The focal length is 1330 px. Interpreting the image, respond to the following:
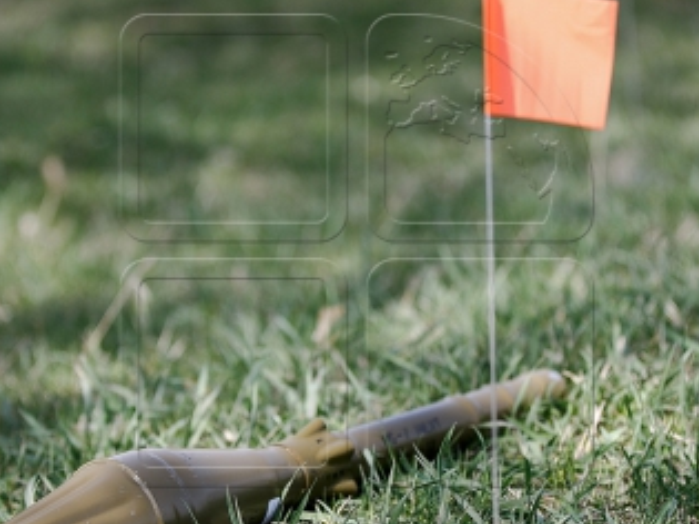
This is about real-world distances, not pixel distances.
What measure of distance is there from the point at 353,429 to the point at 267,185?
286 cm

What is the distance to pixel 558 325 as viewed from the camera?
2622mm

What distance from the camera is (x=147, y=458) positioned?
195 centimetres

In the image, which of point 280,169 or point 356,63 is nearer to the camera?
point 280,169

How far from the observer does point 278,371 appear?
2563mm

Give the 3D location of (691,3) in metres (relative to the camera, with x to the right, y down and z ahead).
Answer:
(1.84, -1.40, 7.17)

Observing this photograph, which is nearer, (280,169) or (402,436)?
(402,436)

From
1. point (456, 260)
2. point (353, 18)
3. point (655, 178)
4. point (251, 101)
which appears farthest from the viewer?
point (353, 18)

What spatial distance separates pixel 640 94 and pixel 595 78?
3.69 metres

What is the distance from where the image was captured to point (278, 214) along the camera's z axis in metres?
4.45

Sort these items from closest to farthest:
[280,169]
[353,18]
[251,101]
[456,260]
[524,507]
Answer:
[524,507]
[456,260]
[280,169]
[251,101]
[353,18]

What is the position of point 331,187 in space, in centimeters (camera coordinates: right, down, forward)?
(-6, -27, 485)

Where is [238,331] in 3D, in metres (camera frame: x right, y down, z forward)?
(-0.25, 0.16, 3.00)

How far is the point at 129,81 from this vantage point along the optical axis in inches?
258

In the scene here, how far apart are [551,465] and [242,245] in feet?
6.89

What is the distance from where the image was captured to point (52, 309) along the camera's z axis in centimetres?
355

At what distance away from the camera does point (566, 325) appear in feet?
8.19

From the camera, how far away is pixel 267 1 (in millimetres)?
7518

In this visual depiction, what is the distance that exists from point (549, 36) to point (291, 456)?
74 cm

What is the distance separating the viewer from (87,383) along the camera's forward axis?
2554 millimetres

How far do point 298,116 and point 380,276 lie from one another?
2.49m

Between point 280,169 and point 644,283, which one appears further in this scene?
point 280,169

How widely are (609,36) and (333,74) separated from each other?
16.0 ft
